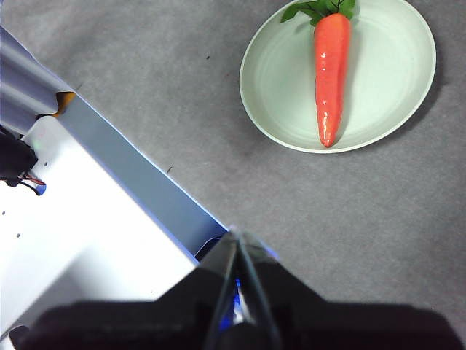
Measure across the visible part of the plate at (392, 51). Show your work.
True span ≈ 19.6 cm
Opposite edges: (239, 76), (433, 76)
Apparent span = 433 − 239 = 194 px
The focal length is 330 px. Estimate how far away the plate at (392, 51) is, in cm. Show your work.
Depth = focal length × true span ÷ apparent span = 330 × 19.6 ÷ 194 = 33.3 cm
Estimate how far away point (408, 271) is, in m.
0.291
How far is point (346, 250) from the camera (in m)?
0.312
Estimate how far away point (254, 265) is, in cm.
9.7
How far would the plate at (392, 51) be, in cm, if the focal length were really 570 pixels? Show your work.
Depth = focal length × true span ÷ apparent span = 570 × 19.6 ÷ 194 = 57.6 cm
